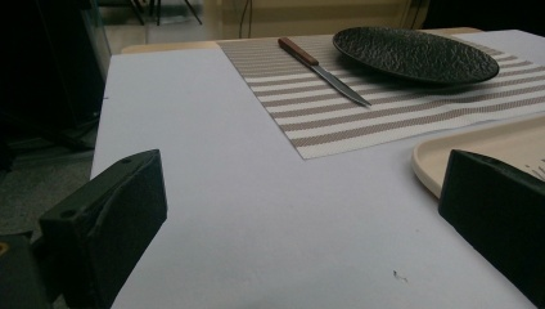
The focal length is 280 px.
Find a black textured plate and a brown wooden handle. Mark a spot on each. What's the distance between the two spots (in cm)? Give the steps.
Black textured plate: pixel (419, 56), depth ≈ 39.8 cm
Brown wooden handle: pixel (287, 44), depth ≈ 39.8 cm
Offset across the image ≈ 19.1 cm
Depth offset = 39.8 − 39.8 = 0.0 cm
Total distance = √(offset across the image² + depth offset²) = √(19.1² + 0.0²) = 19.1 cm
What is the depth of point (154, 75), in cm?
31.8
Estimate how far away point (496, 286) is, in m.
0.14
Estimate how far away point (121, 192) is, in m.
0.07
